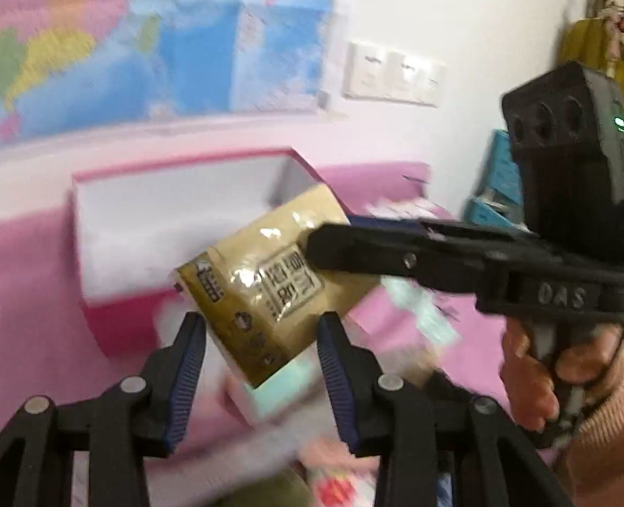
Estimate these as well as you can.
If you measured from the camera, would the point at (x=516, y=304) or the point at (x=236, y=486) be closer?

the point at (x=516, y=304)

Depth to the point at (x=63, y=242), please. (Unit: mm)

317 millimeters

what depth is the point at (x=20, y=100) at
(Unit: mm)

213 millimeters

camera to the point at (x=340, y=78) distance pls
(Unit: mm)

431 millimeters

Find the depth of the point at (x=364, y=413). (Unit: mm)

75 millimeters

